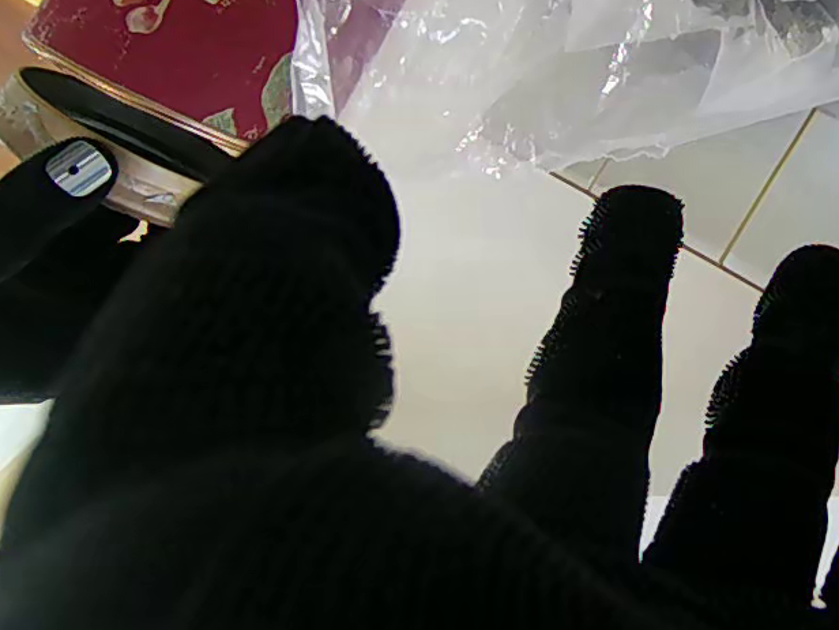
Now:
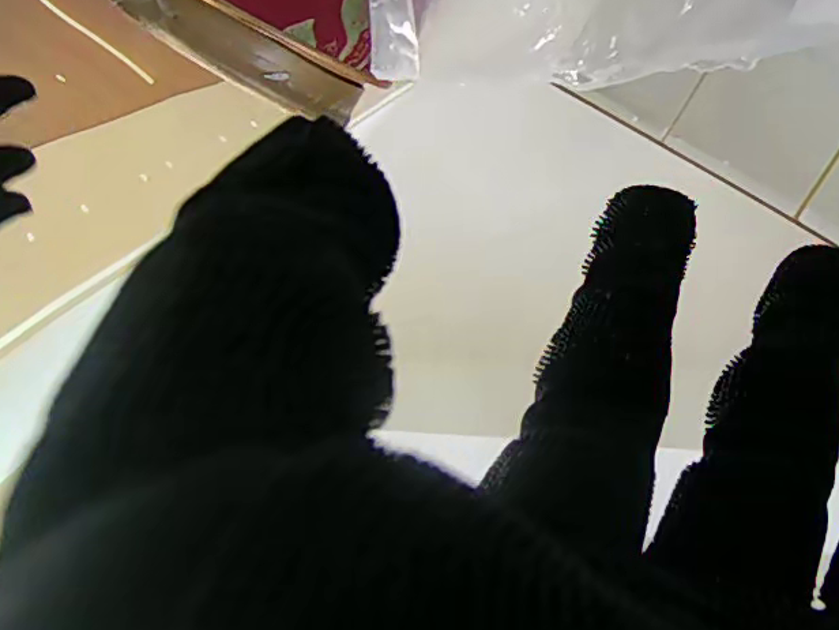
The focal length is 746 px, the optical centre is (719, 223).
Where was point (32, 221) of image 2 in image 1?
out of view
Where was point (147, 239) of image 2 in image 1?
hidden
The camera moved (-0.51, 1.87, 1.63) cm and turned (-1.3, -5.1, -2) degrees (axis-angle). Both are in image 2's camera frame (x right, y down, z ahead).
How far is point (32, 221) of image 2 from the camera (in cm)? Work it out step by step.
In image 1: out of view, so can't triangulate
Depth ≈ 73.0 cm
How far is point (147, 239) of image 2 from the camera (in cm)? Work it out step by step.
In image 1: hidden, so can't triangulate
Depth ≈ 66.5 cm
